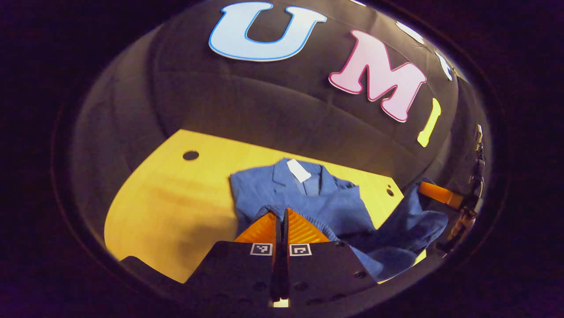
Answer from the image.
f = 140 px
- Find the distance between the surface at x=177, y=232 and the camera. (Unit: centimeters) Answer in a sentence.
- The surface at x=177, y=232 appears at a camera distance of 22.1 centimeters.
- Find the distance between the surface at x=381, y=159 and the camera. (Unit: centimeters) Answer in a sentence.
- The surface at x=381, y=159 appears at a camera distance of 58.2 centimeters.
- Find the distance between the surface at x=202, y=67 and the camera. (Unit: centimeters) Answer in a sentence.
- The surface at x=202, y=67 appears at a camera distance of 28.3 centimeters.
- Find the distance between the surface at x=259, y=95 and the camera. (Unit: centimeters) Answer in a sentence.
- The surface at x=259, y=95 appears at a camera distance of 37.5 centimeters.
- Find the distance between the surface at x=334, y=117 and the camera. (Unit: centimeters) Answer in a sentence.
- The surface at x=334, y=117 appears at a camera distance of 44.1 centimeters.
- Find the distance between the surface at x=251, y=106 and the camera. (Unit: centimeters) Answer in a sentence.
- The surface at x=251, y=106 appears at a camera distance of 40.2 centimeters.
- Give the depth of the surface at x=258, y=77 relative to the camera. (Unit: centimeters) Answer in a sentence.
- In this image, the depth of the surface at x=258, y=77 is roughly 33.4 centimeters.
